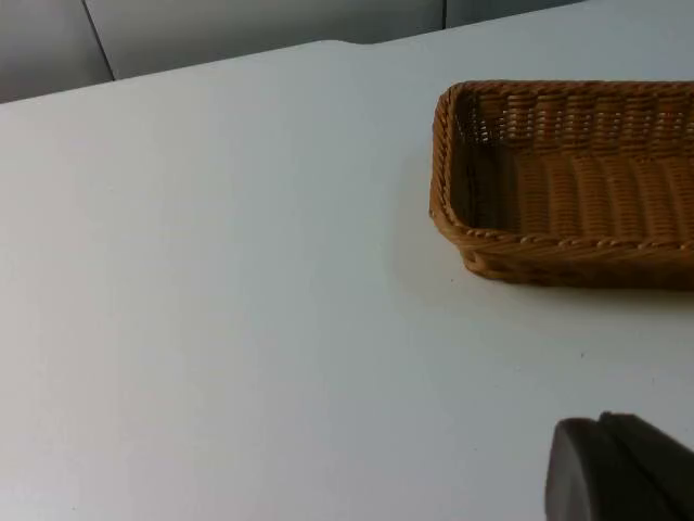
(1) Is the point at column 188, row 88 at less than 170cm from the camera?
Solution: Yes
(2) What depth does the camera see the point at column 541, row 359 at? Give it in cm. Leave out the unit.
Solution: 46.1
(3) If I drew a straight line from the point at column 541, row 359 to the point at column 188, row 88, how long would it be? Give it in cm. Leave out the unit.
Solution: 47.6
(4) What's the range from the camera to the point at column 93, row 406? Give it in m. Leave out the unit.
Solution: 0.463
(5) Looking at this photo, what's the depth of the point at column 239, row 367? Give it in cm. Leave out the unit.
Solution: 47.5
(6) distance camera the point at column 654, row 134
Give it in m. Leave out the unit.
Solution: 0.570
